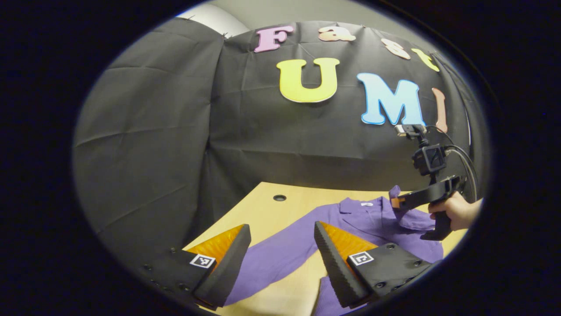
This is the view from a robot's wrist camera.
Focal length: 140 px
I need to know which is nearer the camera, pixel (285, 250) or pixel (331, 189). -> pixel (285, 250)
I need to know which is nearer the camera, pixel (361, 250) or pixel (283, 125). -> pixel (361, 250)
I need to know which is nearer the camera, pixel (317, 264) or pixel (253, 86). -> pixel (317, 264)
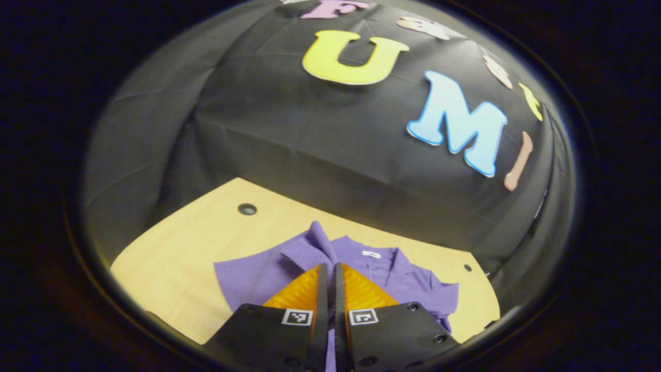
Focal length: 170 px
I need to know which is nearer the camera, pixel (357, 215) or pixel (311, 114). -> pixel (311, 114)
I need to know which is nearer the camera, pixel (328, 135) or pixel (221, 143). -> pixel (328, 135)
